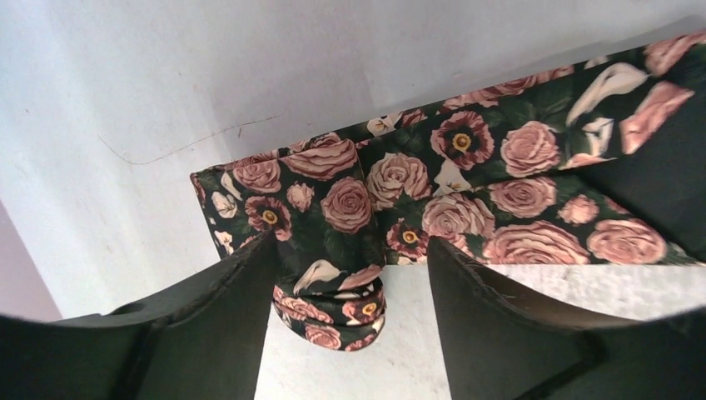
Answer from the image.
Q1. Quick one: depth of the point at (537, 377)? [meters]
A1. 0.061 m.

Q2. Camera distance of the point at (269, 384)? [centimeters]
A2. 27.7 cm.

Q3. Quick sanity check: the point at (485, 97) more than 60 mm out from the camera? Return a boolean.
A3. True

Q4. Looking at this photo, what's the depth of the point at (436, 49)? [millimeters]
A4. 141 mm.

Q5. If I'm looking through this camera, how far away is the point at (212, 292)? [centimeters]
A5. 8.6 cm.

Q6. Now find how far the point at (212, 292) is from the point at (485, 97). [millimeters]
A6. 113 mm.

